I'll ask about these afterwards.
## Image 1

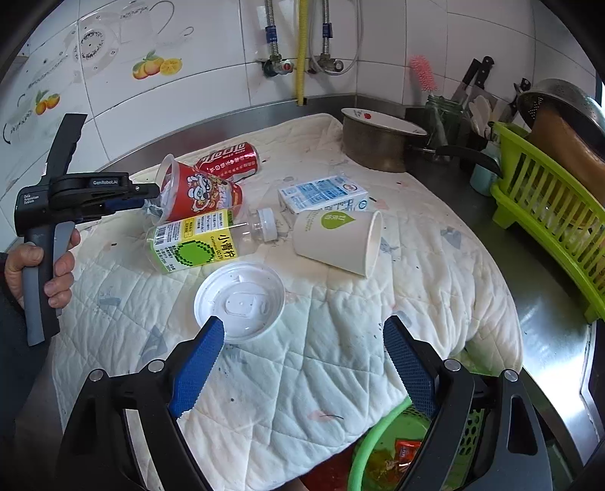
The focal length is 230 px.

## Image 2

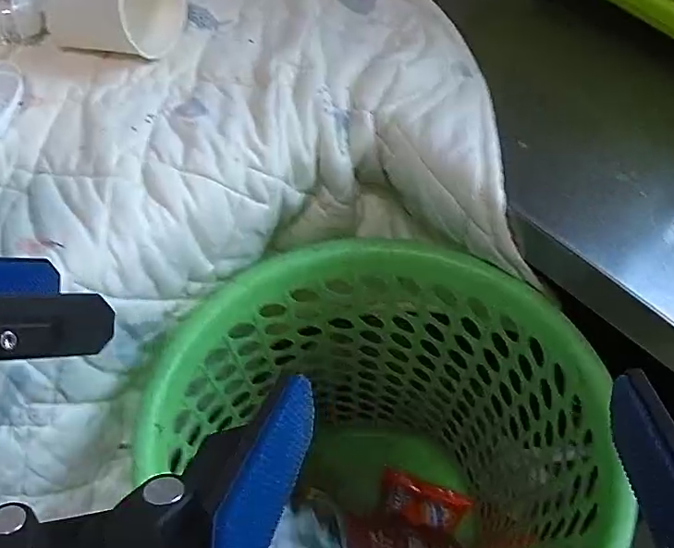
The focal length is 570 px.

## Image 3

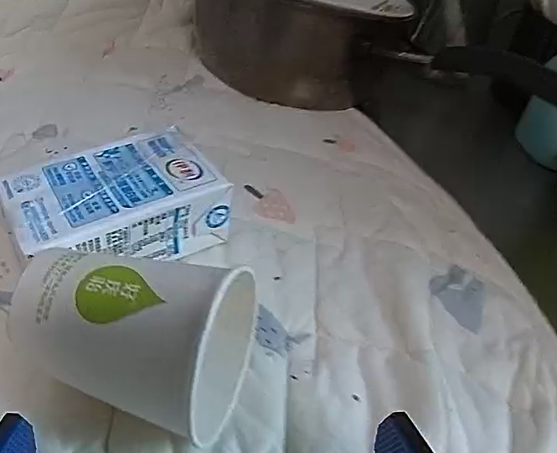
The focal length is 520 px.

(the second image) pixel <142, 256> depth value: 11.1 inches
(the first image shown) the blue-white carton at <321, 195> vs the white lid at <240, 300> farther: The blue-white carton
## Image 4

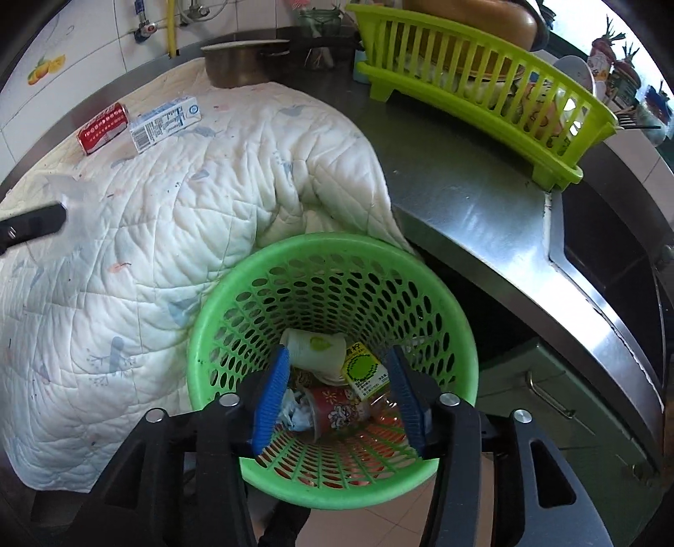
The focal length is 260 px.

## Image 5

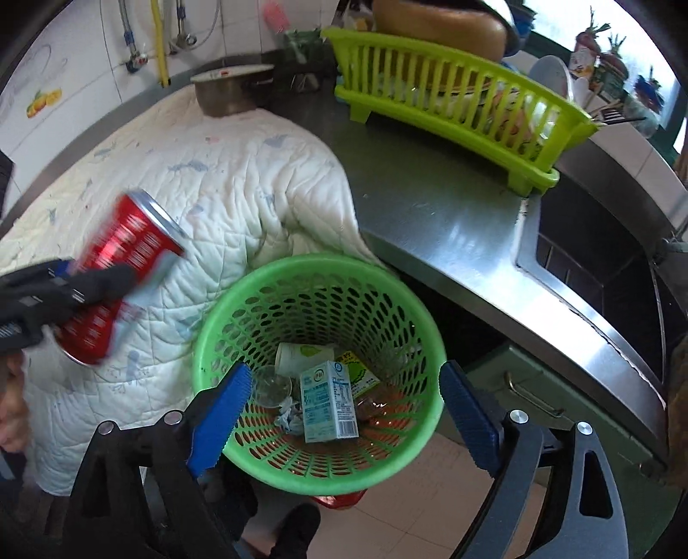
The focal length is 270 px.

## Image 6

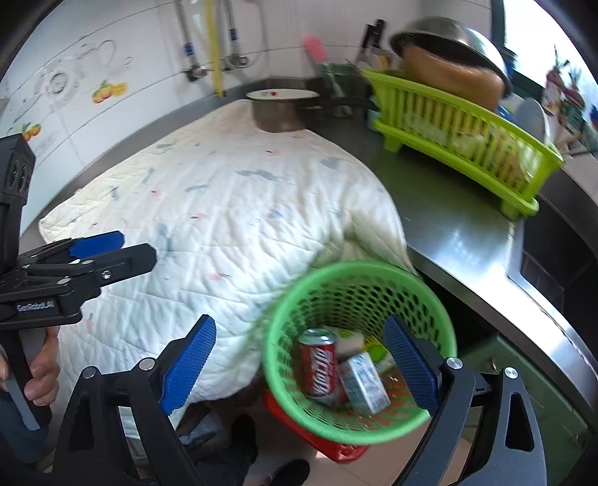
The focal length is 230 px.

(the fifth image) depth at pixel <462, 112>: 11.3 inches
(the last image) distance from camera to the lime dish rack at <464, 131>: 11.3 inches
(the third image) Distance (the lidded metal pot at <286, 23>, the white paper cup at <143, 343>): 10.6 inches
